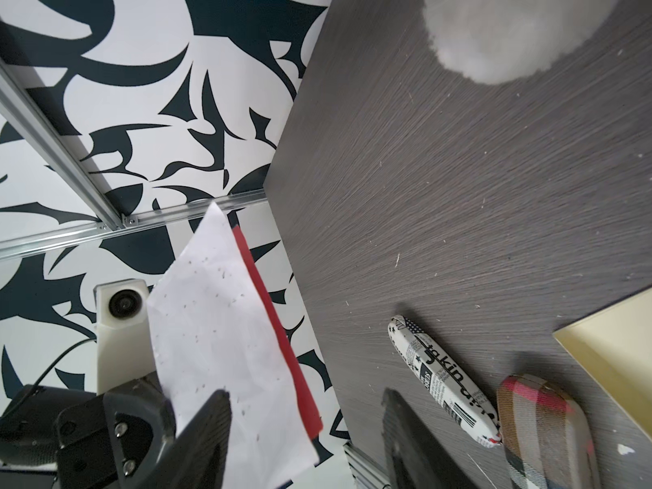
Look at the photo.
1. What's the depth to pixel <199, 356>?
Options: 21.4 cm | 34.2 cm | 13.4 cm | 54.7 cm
13.4 cm
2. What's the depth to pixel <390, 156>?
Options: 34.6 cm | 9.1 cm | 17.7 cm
34.6 cm
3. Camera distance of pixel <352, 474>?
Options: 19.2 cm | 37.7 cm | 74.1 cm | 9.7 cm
74.1 cm
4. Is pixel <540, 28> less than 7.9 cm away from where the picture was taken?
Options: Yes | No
No
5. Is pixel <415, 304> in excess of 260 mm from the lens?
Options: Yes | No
Yes
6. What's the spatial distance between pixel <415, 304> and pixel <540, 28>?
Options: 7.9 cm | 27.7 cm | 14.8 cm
27.7 cm
